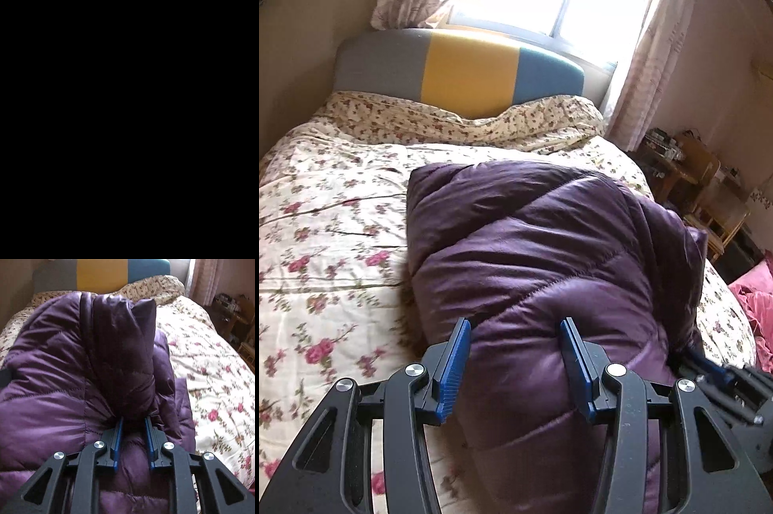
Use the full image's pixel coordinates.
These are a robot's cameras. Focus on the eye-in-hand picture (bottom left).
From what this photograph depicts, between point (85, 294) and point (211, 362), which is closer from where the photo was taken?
point (85, 294)

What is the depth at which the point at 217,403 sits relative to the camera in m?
0.205

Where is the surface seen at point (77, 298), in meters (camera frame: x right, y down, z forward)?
(-0.059, -0.101, 0.119)

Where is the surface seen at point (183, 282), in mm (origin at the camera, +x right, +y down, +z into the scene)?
(557, -1068, 929)

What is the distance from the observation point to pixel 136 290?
803 mm

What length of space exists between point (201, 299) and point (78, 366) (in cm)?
144.6

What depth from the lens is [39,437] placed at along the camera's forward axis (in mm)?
79

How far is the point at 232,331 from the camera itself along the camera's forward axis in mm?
1133

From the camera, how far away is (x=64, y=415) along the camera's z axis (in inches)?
3.81

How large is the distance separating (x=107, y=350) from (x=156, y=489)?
0.119m

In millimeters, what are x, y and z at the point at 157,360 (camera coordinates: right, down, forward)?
(33, -28, 140)

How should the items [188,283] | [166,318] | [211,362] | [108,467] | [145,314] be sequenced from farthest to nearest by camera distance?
1. [188,283]
2. [166,318]
3. [211,362]
4. [145,314]
5. [108,467]

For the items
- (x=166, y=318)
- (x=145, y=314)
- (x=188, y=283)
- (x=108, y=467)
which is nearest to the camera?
(x=108, y=467)

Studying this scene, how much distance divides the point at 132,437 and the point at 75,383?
69mm

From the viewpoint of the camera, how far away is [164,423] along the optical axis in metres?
0.117

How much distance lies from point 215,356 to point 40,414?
0.396 meters

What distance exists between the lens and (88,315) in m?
0.112

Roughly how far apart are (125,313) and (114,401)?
7.8cm

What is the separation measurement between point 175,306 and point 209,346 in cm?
67.8

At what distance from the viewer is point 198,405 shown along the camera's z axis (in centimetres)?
20.1

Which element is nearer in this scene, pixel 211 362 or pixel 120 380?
pixel 120 380

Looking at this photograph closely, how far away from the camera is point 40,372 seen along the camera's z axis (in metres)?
0.102

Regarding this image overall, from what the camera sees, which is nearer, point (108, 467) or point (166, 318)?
point (108, 467)
